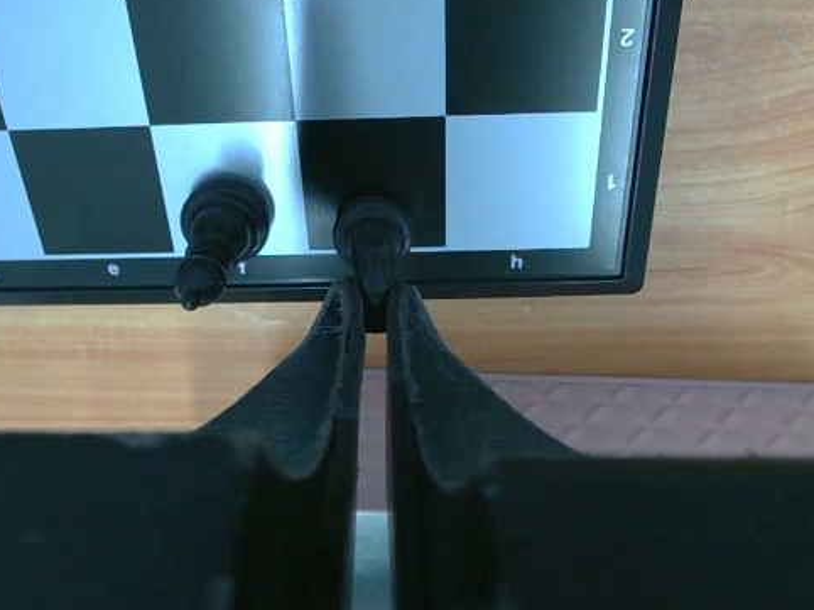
Q: I want a half-size crop that excludes the part of the board located at (63, 2). Which half do I discard, right or left?
A: left
Q: With the gripper at the image centre, which of its sides is more likely to bump the black pawn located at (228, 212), right or left?
A: left
Q: Would shoving the black pawn rightward bring it closer to the middle of the picture?
A: yes
